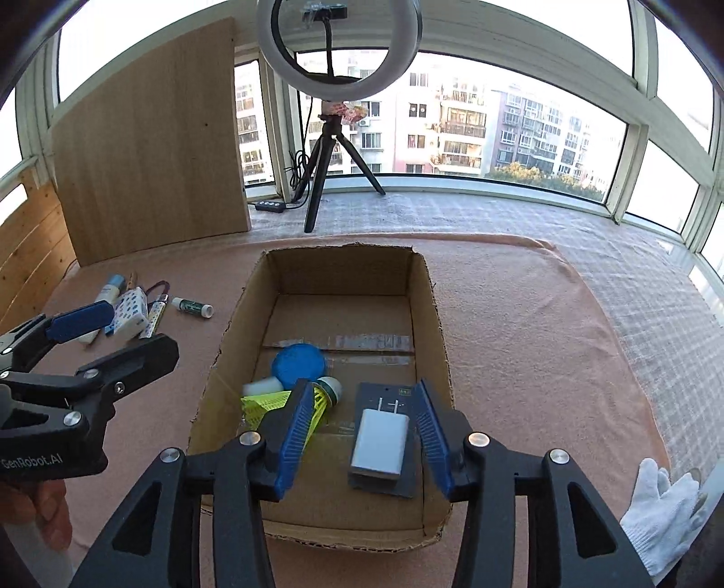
From the camera's point of view, which is nearer: the surface at (572, 234) or the surface at (581, 306)? Reply in plain English.
Answer: Measured from the camera, the closer of the surface at (572, 234) and the surface at (581, 306) is the surface at (581, 306).
I need to know: is the surface at (184, 447) nearer the camera than the surface at (135, 308) is? Answer yes or no.
Answer: yes
Give the depth of the surface at (207, 223) relative to the camera. Reply in plain English.
Answer: The surface at (207, 223) sits 43.2 cm from the camera.
